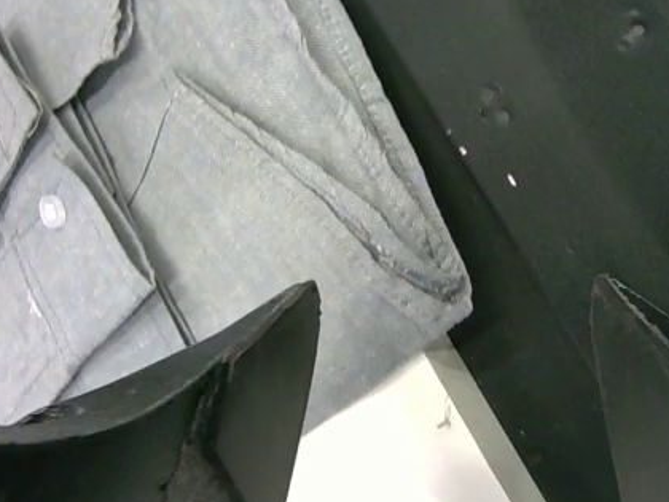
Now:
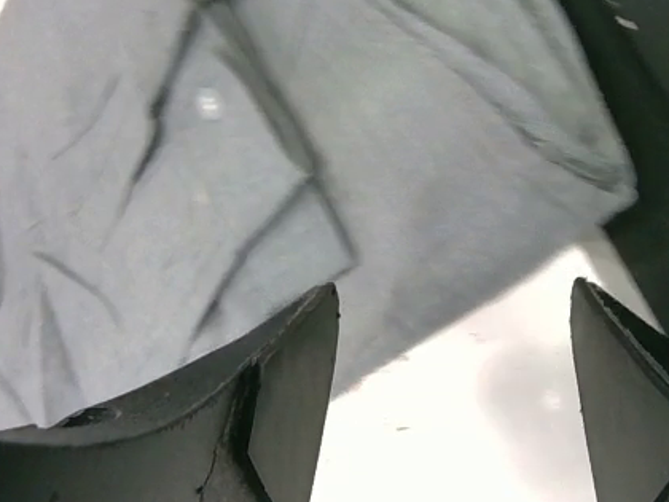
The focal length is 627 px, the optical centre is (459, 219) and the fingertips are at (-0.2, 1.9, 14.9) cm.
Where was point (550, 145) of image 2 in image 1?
[395, 260]
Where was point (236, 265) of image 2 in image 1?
[68, 382]
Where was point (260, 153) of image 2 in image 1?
[103, 263]
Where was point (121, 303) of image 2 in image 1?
out of view
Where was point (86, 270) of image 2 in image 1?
out of view
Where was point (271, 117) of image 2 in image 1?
[118, 225]
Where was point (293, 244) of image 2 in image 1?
[136, 358]
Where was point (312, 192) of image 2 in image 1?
[159, 303]
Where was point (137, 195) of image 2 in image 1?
out of view
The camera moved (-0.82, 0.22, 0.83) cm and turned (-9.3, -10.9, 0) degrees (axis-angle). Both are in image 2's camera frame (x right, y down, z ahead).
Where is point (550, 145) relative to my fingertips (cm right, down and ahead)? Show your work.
Same point in image 1: (395, 260)
Lens distortion: small
With the camera's turn undone = (395, 260) rotated by (9.3, 10.9, 0) degrees = (515, 158)
Parallax in x = 515 - 550 = -35 px
Pixels from centre = 515 - 459 = 56 px
Depth = (focal length · move right - pixels from centre · move ahead) / parallax = (627 · (-0.82) - 56 · 0.83) / (-35) = (-514.14 - 46.48) / (-35) = -560.62 / (-35) = 16.0 cm
Right of the camera = (x - centre x) · depth / focal length = (550 - 459) · 16.0 / 627 = 2.3 cm
Down from the camera = (y - centre y) · depth / focal length = (145 - 219) · 16.0 / 627 = -1.9 cm
Offset = (right, down, depth) - fingertips = (2.3, -1.9, 16.0) - (-0.2, 1.9, 14.9) = (2.5, -3.8, 1.1) cm
Would the fingertips close on that exact spot? no
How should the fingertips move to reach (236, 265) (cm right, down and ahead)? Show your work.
Same point in image 1: (68, 382)
Lens distortion: small, but the point shifts too little to triangulate reliably
Depth by eye ≈ 22.8 cm
Right of the camera = (x - centre x) · depth / focal length = (236 - 459) · 22.8 / 627 = -8.1 cm
Down from the camera = (y - centre y) · depth / focal length = (265 - 219) · 22.8 / 627 = 1.7 cm
Offset = (right, down, depth) - fingertips = (-8.1, 1.7, 22.8) - (-0.2, 1.9, 14.9) = (-7.9, -0.2, 7.9) cm
Would the fingertips close on that exact spot? no
